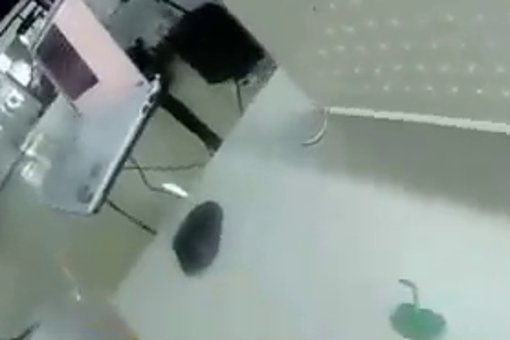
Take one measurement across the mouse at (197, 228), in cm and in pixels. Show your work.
Physical size ≈ 9.8 cm
Opposite edges: (191, 275), (202, 202)
Size in the image = √((202 − 191)² + (275 − 202)²) = 74 px
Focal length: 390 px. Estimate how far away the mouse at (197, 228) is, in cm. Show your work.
Distance = focal length × physical size / size in the image = 390 × 9.8 / 74 = 51.6 cm
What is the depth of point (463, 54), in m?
0.252
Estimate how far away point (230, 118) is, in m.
2.560
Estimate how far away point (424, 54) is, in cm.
28.3
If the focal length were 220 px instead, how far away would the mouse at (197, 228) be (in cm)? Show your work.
Distance = focal length × physical size / size in the image = 220 × 9.8 / 74 = 29.1 cm
